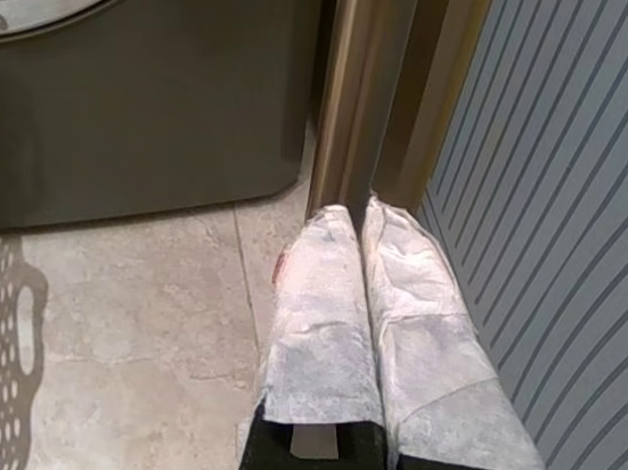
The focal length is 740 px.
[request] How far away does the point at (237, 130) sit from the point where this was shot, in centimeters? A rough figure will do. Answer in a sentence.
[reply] The point at (237, 130) appears at a camera distance of 83 cm.
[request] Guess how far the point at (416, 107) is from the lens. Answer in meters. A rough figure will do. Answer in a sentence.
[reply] The point at (416, 107) lies at roughly 0.37 m from the camera.
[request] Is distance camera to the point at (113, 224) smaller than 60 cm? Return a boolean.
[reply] false
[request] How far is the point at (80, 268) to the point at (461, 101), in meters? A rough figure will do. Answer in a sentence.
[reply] Between the point at (80, 268) and the point at (461, 101), the distance is 0.63 m.
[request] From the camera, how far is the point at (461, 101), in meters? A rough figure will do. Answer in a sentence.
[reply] The point at (461, 101) appears at a camera distance of 0.36 m.
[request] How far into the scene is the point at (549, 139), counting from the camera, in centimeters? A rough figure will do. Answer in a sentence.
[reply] Relative to the camera, the point at (549, 139) sits at a depth of 28 cm.
